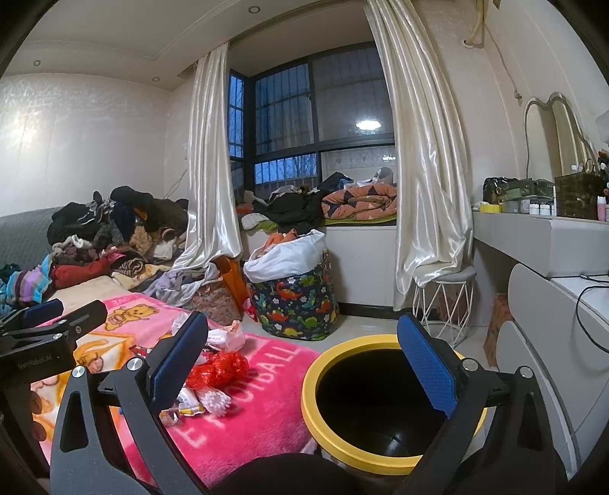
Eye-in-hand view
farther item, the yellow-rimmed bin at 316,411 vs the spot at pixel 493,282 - The spot at pixel 493,282.
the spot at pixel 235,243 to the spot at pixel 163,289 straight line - 70.1 centimeters.
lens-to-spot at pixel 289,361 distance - 39.6 centimeters.
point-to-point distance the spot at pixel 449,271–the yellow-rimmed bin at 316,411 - 103.5 centimeters.
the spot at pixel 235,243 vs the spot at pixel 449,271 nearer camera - The spot at pixel 449,271.
